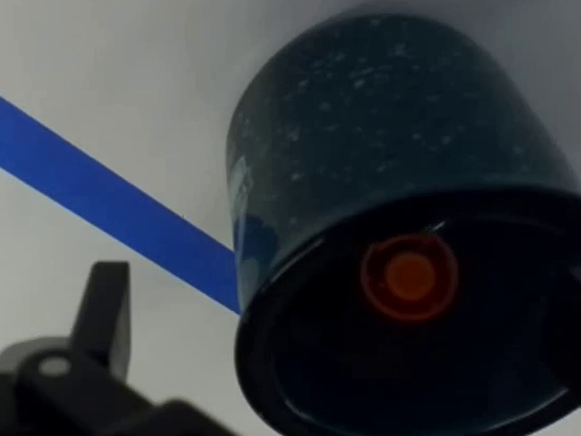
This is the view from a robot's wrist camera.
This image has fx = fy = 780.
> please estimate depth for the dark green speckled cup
Its depth is about 18.6 cm.
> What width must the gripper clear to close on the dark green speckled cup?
I'd estimate 10.0 cm.
